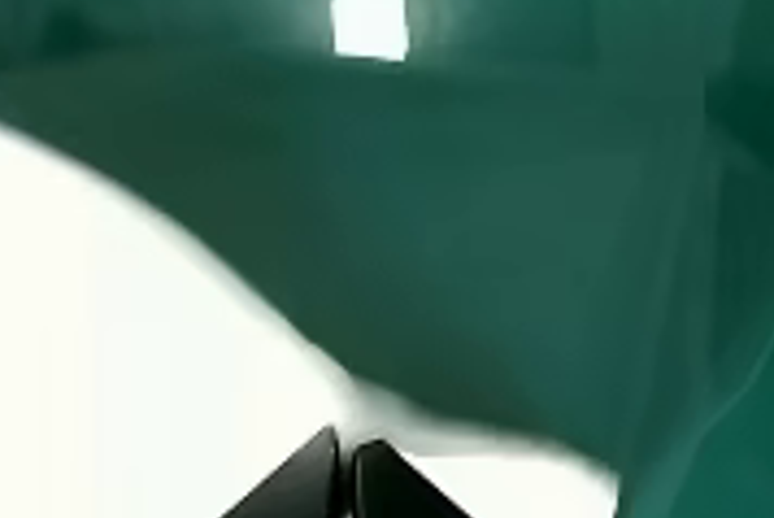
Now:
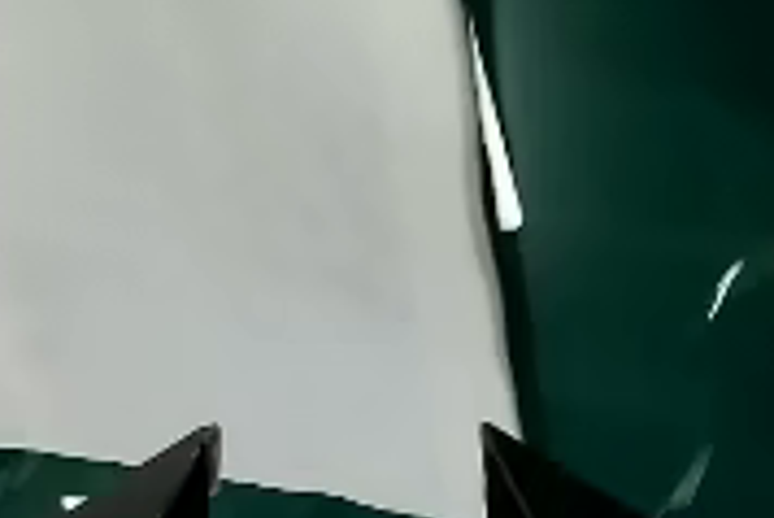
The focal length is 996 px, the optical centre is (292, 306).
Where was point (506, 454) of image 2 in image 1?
on the gripper
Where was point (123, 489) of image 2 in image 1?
on the gripper
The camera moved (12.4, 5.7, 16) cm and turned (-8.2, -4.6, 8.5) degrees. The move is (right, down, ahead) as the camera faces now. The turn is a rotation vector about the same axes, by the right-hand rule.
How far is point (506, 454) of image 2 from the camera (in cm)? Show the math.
Match in image 1: it moves with the camera, so can't triangulate
Estimated depth ≈ 15.1 cm
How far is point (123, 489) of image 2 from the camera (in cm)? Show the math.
Match in image 1: it moves with the camera, so can't triangulate
Estimated depth ≈ 13.9 cm
